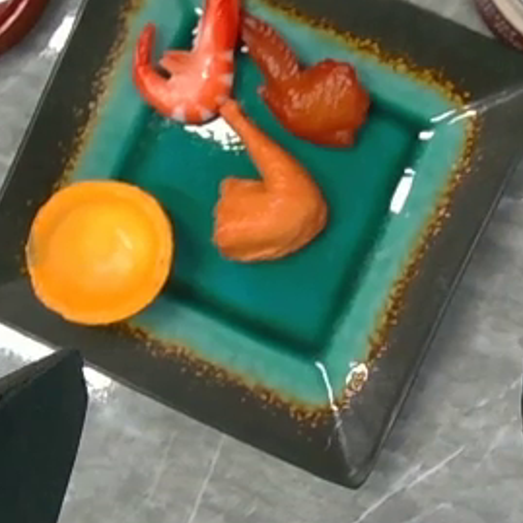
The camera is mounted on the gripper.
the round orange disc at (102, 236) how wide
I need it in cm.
6.4 cm
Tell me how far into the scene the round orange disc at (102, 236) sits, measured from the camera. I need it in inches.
13.1 in
